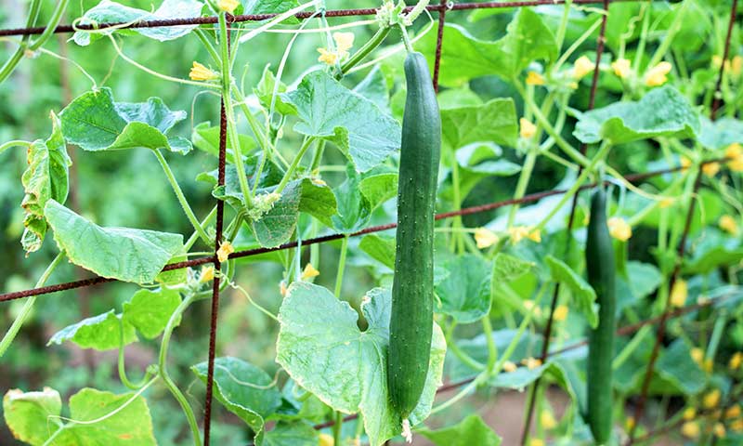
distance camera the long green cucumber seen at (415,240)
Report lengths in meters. Roughly 0.954 meters.
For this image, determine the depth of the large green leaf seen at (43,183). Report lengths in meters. Roughly 0.934 meters.
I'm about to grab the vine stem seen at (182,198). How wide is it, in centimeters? Roughly 0.6 centimeters.
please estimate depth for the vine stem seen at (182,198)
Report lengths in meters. Roughly 0.986 meters.
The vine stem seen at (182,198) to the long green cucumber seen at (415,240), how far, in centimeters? Roughly 20.0 centimeters.
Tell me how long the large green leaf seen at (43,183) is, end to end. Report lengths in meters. Roughly 0.109 meters.
